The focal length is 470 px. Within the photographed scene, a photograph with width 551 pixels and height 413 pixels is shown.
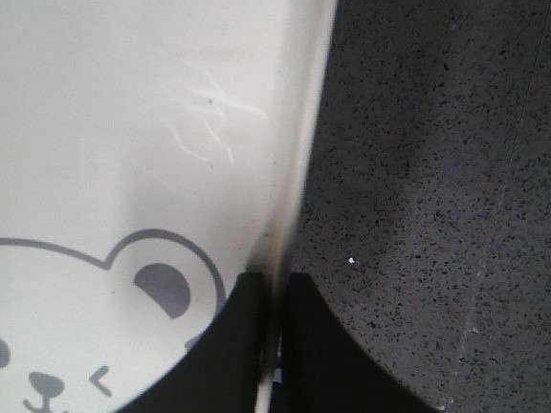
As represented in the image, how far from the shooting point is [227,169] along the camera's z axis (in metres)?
0.12

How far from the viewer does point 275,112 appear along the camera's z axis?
0.393 feet

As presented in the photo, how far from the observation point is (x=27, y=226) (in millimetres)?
139

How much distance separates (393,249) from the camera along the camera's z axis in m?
0.29

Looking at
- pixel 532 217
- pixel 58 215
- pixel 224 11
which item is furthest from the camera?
pixel 532 217

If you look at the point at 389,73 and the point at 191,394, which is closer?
the point at 191,394

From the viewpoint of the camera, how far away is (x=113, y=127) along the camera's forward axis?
0.418 ft

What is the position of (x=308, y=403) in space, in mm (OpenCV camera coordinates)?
(5, 27, 67)

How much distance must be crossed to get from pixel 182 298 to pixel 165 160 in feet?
0.13

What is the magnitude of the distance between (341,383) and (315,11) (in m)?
0.10

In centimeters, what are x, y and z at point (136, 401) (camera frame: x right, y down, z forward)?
(-1.9, 2.7, 6.7)

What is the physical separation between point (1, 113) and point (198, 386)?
0.333ft

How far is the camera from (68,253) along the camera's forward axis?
141 millimetres

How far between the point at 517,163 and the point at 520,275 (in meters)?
0.07

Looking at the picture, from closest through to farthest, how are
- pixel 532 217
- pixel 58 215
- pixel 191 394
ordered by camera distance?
pixel 191 394
pixel 58 215
pixel 532 217

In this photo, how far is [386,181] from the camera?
291 millimetres

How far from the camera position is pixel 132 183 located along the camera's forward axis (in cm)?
13.2

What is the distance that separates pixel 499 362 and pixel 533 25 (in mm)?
202

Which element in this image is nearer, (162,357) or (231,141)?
(231,141)

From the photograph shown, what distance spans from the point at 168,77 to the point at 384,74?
20.5cm

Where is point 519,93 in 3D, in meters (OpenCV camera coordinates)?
(0.146, -0.068, 0.283)

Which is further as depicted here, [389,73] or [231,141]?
[389,73]

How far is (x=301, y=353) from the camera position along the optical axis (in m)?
0.08
